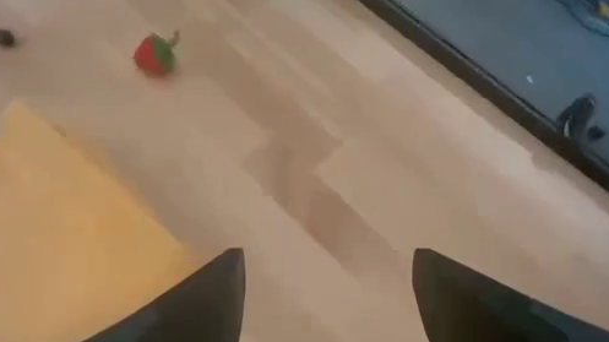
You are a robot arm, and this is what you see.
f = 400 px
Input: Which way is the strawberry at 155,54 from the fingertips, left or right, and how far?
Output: Around 6.3 in left.
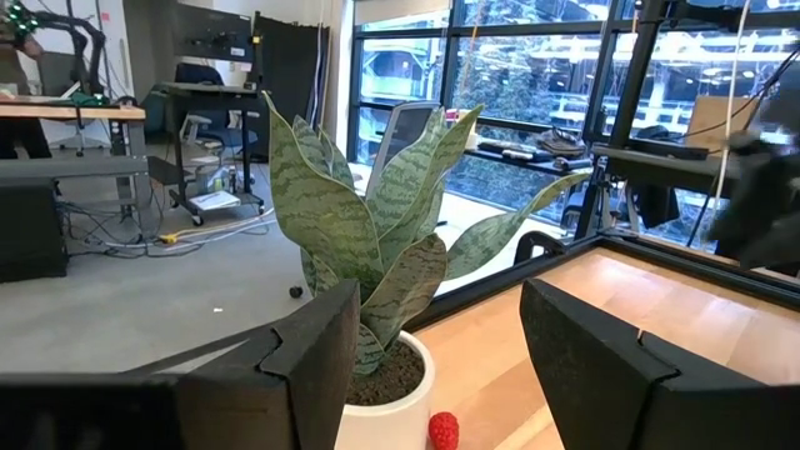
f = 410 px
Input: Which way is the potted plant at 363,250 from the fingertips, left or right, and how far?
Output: Around 1.2 in left.
